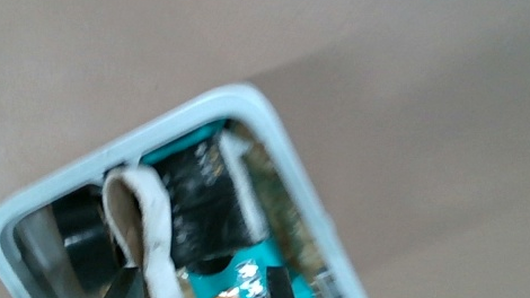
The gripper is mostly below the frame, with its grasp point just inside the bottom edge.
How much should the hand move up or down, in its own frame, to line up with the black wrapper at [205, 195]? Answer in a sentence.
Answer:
In gripper coordinates, the vertical correction needed to align with the black wrapper at [205, 195] is 26 millimeters up.
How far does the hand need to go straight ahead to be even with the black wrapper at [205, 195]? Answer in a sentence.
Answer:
The forward offset of the black wrapper at [205, 195] from the gripper's fingertips along the gripper's pointing direction is 34 millimeters.
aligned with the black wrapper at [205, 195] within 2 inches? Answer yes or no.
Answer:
yes
